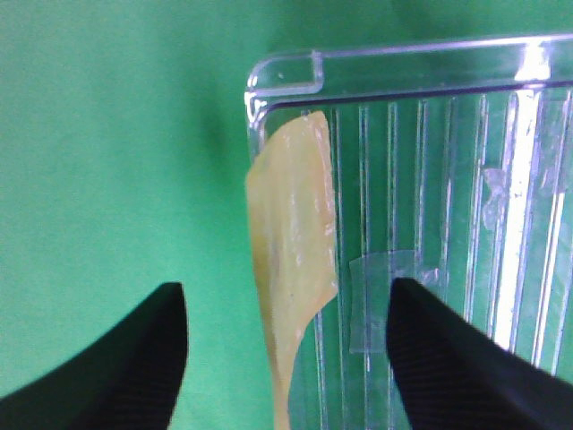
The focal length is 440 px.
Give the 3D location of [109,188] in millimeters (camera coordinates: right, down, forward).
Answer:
(-72, -3, 182)

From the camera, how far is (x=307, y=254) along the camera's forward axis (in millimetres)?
174

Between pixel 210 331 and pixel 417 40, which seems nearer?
pixel 417 40

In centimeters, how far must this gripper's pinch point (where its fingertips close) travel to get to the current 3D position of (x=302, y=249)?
5.0

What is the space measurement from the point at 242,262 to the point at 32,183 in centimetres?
9.1

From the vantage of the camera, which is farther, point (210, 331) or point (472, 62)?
point (210, 331)

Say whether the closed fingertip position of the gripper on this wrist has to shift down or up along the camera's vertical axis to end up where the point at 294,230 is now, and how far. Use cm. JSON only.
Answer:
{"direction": "up", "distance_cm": 1.9}

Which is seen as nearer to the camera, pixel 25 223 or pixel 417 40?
pixel 417 40

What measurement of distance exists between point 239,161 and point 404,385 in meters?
0.103

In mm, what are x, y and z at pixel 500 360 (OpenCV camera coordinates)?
(38, 29, 79)

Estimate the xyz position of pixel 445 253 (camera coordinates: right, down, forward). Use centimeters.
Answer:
(6.8, 2.5, 18.9)

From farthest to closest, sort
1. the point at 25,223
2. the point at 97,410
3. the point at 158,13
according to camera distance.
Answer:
the point at 25,223, the point at 158,13, the point at 97,410

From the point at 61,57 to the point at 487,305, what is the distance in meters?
0.202

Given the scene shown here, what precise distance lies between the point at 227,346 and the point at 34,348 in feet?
0.295

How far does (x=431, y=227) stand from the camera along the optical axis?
185mm

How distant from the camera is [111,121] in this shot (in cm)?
17.2

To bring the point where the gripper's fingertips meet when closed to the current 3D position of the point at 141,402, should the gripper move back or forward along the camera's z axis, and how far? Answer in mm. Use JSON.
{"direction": "back", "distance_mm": 34}

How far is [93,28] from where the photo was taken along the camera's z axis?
16.1 cm

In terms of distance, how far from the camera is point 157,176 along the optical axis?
0.589 ft

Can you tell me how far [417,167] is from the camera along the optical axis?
17.7 cm

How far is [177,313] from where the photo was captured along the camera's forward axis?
0.110m

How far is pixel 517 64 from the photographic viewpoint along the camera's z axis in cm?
16.4

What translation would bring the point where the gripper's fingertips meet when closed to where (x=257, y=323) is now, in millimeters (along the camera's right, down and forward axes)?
(-13, 27, 82)

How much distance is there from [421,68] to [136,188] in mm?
121

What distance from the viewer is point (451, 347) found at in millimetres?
84

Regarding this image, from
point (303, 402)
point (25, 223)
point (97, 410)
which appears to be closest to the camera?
point (97, 410)

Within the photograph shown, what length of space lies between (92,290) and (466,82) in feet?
0.581
